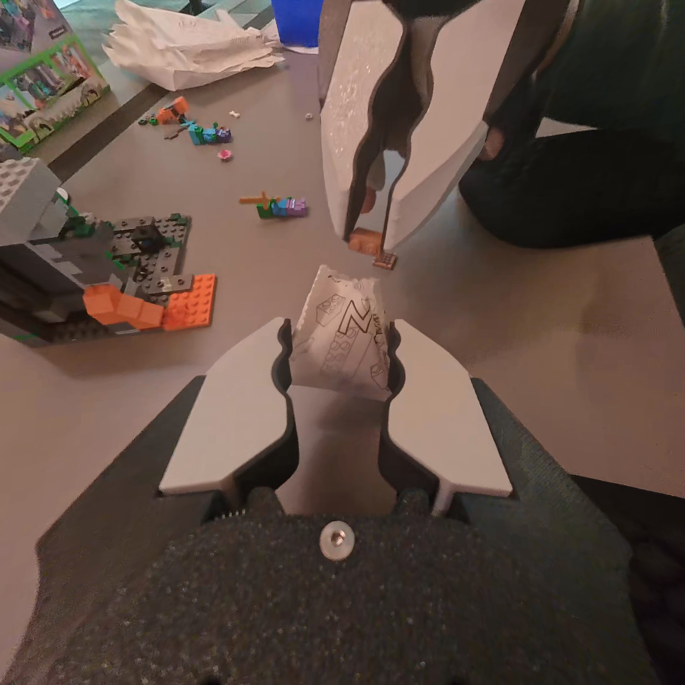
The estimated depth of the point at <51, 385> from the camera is 192 mm.
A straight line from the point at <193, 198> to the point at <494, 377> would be 314 mm long.
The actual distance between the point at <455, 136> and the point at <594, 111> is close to 175 mm.
